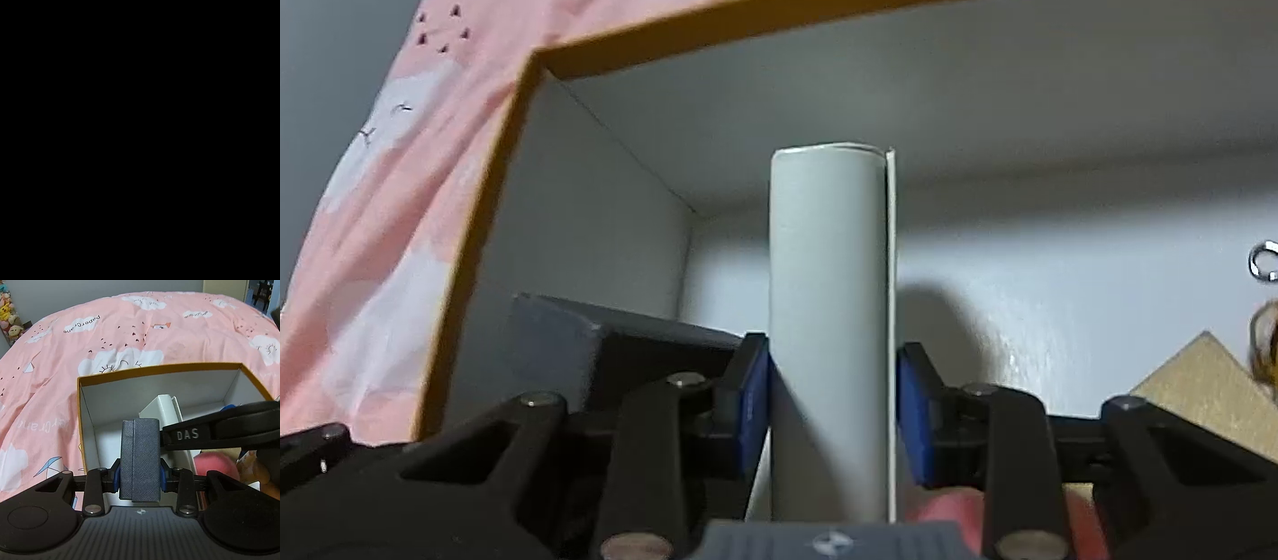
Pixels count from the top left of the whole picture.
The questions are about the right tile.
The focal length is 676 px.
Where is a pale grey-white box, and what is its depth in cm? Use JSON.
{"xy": [830, 310], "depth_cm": 13.2}
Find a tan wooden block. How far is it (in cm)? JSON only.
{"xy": [1226, 410], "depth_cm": 14.7}
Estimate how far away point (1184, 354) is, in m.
0.16
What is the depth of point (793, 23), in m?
0.19
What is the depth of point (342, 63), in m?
1.15
